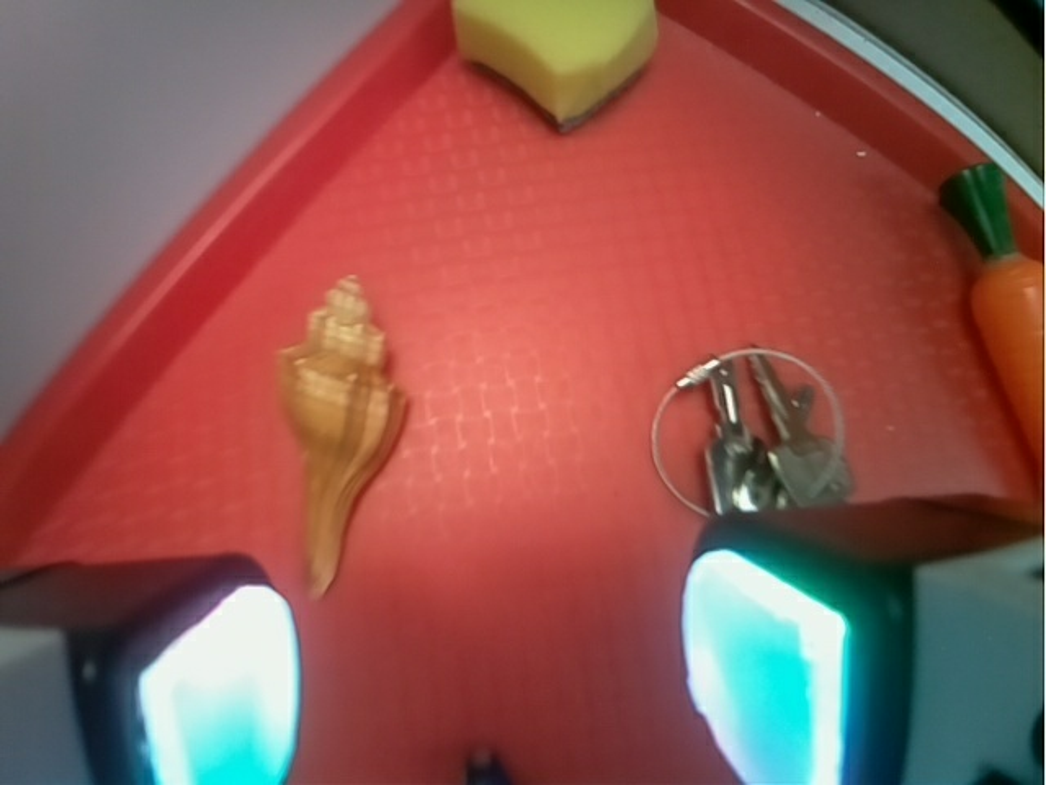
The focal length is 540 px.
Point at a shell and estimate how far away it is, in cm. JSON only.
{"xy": [344, 408], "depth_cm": 13.7}
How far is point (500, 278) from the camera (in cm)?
16.8
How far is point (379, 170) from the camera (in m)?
0.17
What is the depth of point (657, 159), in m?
0.18
